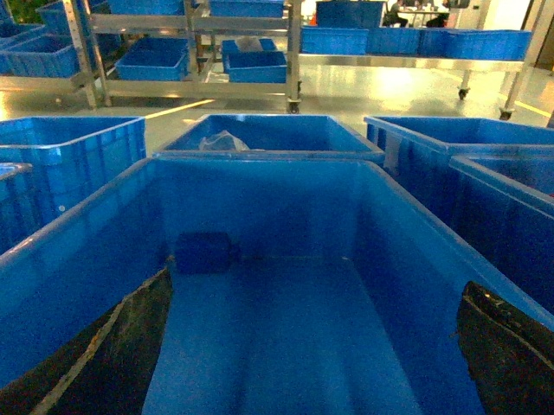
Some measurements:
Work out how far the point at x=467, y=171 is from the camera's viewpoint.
Around 467 millimetres
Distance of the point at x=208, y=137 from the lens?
Around 850 millimetres
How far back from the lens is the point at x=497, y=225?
Around 415 millimetres
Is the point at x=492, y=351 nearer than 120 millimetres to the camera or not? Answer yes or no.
Yes
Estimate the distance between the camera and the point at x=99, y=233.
Around 328 millimetres
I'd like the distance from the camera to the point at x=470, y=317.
Around 93 millimetres
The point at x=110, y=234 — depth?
Around 351 millimetres
